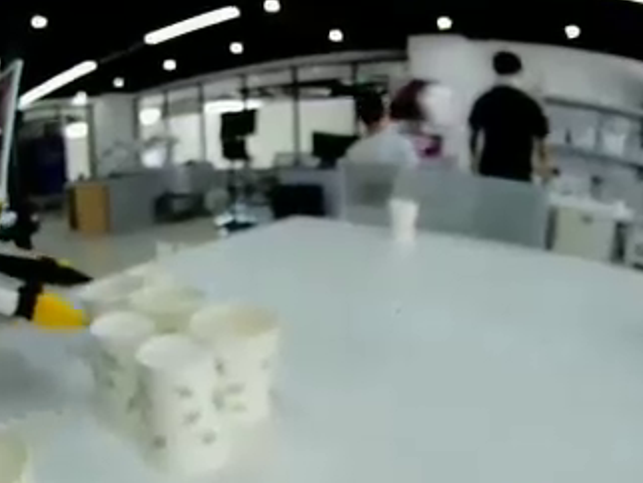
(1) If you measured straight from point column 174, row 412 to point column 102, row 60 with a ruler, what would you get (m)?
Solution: 5.854
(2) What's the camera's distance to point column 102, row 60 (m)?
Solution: 4.729
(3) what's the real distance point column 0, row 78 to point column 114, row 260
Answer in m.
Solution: 3.404
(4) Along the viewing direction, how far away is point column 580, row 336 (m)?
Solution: 0.488
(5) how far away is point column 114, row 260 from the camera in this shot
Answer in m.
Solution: 3.572
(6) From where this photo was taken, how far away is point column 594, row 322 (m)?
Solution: 0.537
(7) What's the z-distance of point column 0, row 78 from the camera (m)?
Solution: 0.501
